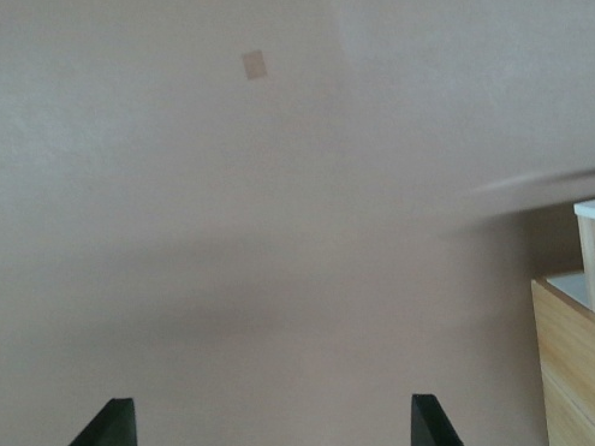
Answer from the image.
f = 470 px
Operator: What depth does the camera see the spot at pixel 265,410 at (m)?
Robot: About 0.61 meters
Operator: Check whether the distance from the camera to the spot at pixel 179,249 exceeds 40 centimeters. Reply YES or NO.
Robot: YES
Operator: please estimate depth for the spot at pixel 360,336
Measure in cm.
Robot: About 58 centimeters
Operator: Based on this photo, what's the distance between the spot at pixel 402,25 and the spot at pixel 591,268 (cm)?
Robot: About 32 centimeters
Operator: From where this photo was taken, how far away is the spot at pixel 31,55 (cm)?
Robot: About 55 centimeters
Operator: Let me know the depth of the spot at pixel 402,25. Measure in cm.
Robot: About 52 centimeters
